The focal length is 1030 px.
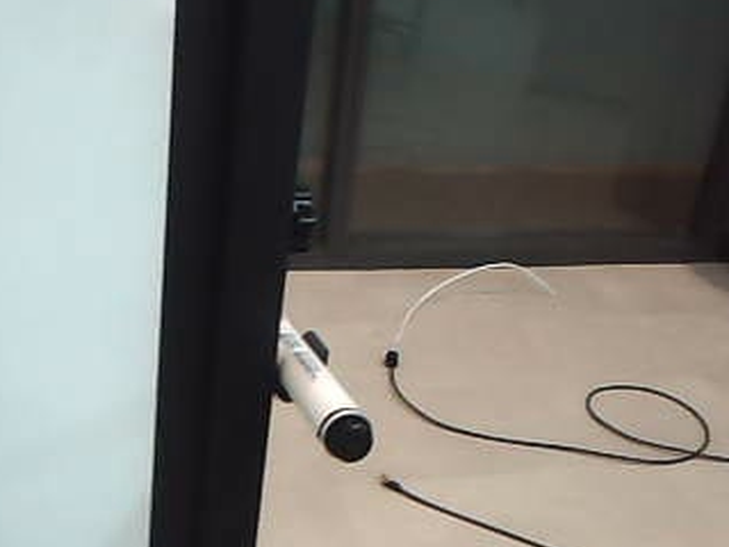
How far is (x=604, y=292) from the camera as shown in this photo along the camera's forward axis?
2.815 meters

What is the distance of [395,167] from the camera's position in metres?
2.666

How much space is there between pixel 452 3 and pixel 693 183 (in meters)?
0.964

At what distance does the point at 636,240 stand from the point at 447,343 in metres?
0.911

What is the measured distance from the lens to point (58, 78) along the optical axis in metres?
0.287

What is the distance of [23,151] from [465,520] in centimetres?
153.0

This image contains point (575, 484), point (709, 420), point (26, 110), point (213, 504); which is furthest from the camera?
point (709, 420)

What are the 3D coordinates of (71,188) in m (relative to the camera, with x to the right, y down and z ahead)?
(-0.085, -0.025, 0.299)

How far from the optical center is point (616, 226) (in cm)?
301.0

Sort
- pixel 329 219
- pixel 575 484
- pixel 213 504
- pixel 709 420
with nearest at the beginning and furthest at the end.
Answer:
pixel 213 504 → pixel 575 484 → pixel 709 420 → pixel 329 219

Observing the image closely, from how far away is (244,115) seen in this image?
0.294m

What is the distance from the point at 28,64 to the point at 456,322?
7.306ft

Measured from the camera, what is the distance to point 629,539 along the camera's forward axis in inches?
68.95

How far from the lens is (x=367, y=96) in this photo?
2557 millimetres

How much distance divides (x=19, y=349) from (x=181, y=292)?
5.2 centimetres

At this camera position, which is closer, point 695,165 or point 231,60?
point 231,60

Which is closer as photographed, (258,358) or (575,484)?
(258,358)

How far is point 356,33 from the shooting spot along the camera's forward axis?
2.446 m

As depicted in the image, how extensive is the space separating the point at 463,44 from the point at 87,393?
2.372m

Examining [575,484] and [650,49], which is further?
[650,49]

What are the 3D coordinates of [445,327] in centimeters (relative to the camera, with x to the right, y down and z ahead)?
(19.1, 12.7, 245.7)

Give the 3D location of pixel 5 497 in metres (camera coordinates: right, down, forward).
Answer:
(-0.118, 0.073, 0.330)

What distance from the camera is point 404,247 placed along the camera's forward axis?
108.12 inches
